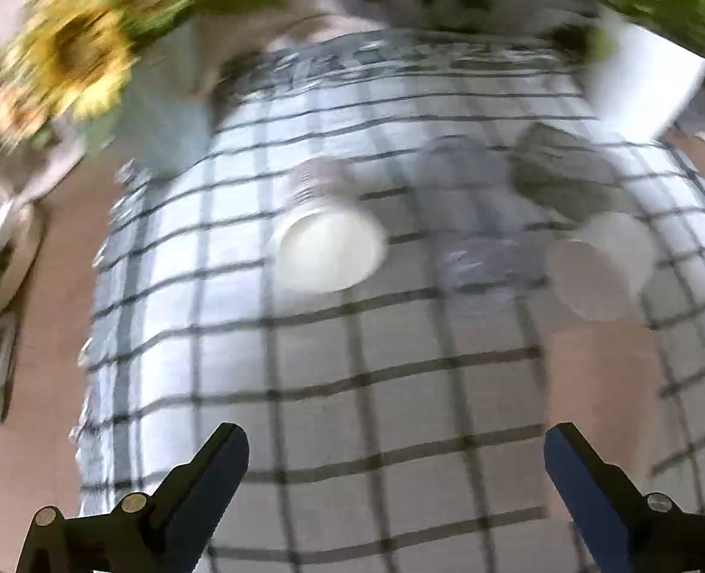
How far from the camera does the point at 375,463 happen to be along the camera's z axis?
20.3 centimetres

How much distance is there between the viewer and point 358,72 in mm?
414

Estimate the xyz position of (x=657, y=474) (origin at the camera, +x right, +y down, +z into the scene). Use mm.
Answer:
(208, 126, 162)

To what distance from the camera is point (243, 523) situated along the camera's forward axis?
0.629 ft

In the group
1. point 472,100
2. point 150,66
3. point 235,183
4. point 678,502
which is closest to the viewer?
point 678,502

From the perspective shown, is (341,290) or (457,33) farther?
(457,33)

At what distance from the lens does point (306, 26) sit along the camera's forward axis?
1.356 feet

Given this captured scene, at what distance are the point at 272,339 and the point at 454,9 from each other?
0.468 meters

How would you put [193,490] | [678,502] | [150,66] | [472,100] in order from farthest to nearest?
[472,100], [150,66], [678,502], [193,490]

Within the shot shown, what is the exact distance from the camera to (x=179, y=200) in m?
0.344

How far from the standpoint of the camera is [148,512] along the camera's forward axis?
0.062 m

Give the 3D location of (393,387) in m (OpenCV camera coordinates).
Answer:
(0.025, 0.064, 0.225)

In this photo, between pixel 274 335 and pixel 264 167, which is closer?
pixel 274 335

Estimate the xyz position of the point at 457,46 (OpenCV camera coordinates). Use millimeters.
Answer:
(128, -326, 403)

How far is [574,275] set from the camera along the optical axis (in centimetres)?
21.8

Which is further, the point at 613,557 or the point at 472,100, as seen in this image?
the point at 472,100

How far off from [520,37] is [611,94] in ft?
0.537

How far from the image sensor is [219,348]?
0.834ft

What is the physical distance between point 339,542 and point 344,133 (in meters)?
0.359

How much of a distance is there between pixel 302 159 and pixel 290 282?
15.5 centimetres

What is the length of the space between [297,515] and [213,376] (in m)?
0.112

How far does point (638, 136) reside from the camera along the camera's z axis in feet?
1.064

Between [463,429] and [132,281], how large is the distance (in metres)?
0.305
